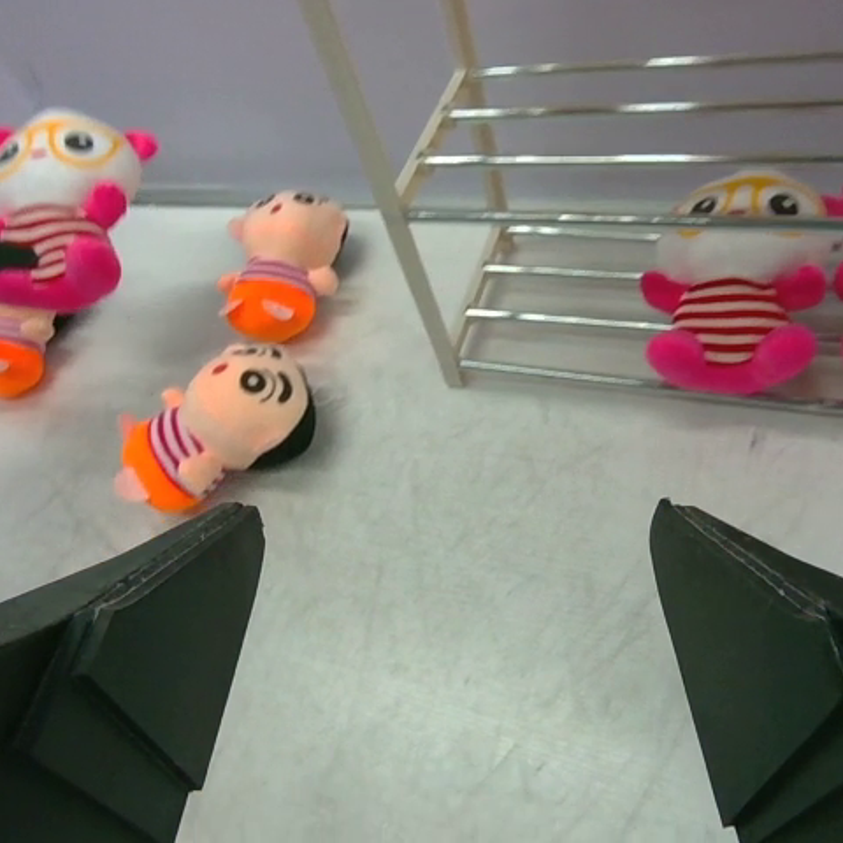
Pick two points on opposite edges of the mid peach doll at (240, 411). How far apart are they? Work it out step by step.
Real span ~ 17.3 cm
Edges: (118, 473), (306, 379)
Span in the image = sqrt((306 - 118)**2 + (473 - 379)**2) = 210 px
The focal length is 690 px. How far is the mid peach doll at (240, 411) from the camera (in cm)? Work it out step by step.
Distance from the camera = focal length * real span / span in the image = 690 * 17.3 / 210 = 56.8 cm
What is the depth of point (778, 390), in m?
0.541
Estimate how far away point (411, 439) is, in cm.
59.7
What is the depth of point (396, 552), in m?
0.540
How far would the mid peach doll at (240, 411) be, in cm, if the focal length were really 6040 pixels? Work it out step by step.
Distance from the camera = focal length * real span / span in the image = 6040 * 17.3 / 210 = 497.6 cm
